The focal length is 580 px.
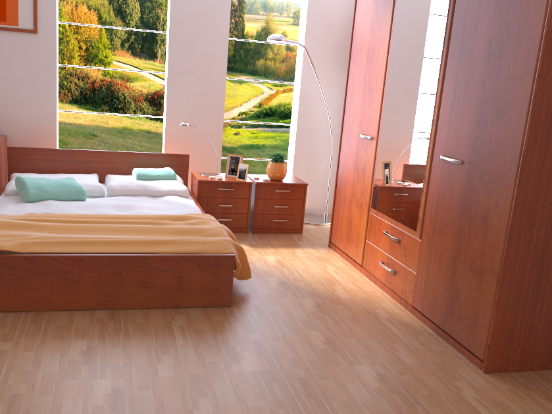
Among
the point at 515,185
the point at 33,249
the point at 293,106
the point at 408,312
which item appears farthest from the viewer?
the point at 293,106

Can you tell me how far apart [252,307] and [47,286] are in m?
1.08

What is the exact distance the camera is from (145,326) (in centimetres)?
285

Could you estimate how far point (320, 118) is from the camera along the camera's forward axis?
542 cm

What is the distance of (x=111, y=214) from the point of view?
11.7 ft

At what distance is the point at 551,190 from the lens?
2.54 metres

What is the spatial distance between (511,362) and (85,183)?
307 centimetres

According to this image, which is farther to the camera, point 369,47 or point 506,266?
point 369,47

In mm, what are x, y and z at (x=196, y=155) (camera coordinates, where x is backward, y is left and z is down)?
(-5182, 709, -456)

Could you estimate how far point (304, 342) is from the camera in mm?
2825

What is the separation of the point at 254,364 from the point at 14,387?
976mm

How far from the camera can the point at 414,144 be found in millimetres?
3328

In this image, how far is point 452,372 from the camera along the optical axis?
266cm

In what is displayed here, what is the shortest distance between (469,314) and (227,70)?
5002 millimetres

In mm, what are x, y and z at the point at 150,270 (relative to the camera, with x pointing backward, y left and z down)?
(-3016, 654, 332)

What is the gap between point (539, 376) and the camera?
2.70 metres

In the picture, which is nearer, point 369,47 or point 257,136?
point 369,47

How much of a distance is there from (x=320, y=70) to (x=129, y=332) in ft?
11.0

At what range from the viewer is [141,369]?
95.6 inches

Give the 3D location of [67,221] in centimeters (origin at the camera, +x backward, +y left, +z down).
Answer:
(-335, 121, 8)

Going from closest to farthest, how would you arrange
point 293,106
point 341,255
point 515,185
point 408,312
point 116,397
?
point 116,397 < point 515,185 < point 408,312 < point 341,255 < point 293,106

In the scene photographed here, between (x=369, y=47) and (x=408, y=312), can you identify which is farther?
(x=369, y=47)

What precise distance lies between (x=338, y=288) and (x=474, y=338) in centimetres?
103
